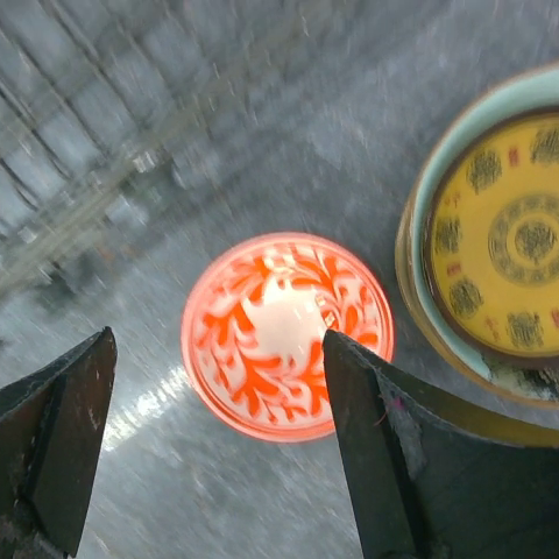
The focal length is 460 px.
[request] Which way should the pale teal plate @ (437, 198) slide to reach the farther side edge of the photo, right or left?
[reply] Left
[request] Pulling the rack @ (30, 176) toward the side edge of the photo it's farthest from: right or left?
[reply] Right
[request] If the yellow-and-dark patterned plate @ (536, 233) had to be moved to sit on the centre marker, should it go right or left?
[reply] Left
